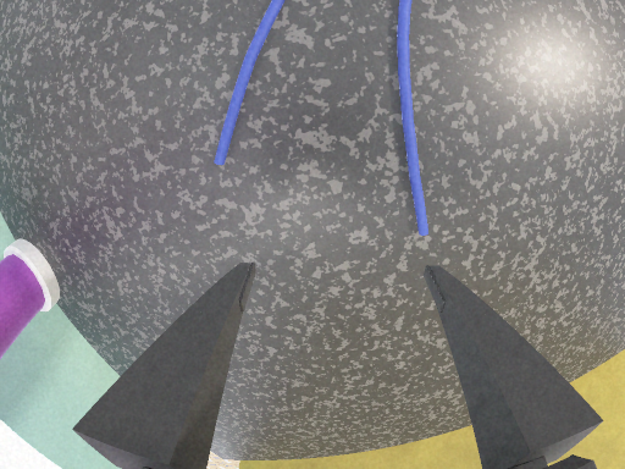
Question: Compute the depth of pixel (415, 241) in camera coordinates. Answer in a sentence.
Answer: From the lens, pixel (415, 241) is about 0.201 m away.

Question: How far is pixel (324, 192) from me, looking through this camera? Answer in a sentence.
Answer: The distance between the lens and pixel (324, 192) is 0.189 m.

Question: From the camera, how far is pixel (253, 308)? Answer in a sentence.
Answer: In this image, the depth of pixel (253, 308) is roughly 0.237 m.

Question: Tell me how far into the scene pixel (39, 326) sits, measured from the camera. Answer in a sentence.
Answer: The z-distance from the camera to pixel (39, 326) is 0.297 m.

